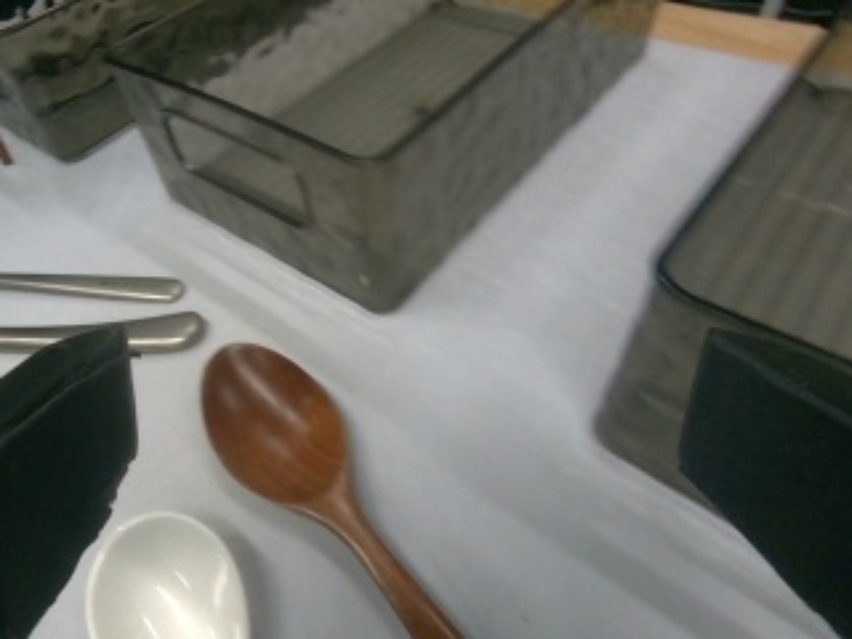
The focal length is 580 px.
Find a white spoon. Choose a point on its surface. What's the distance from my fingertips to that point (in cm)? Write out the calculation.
Where the fingertips would meet: at (393, 352), depth ≈ 11.2 cm
White spoon: at (166, 584), depth ≈ 16.7 cm
Forward = object depth - fingertip depth = 16.7 - 11.2 = 5.5 cm
Right of the fingertips ≈ -6.1 cm
Down from the fingertips ≈ 7.1 cm
Total distance = sqrt(forward^2 + right^2 + down^2) = sqrt(5.5^2 + (-6.1)^2 + 7.1^2) = 10.9 cm
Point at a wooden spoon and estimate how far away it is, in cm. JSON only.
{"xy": [275, 432], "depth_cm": 18.6}
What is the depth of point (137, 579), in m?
0.164
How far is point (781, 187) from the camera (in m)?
0.253
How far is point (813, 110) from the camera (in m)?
0.283
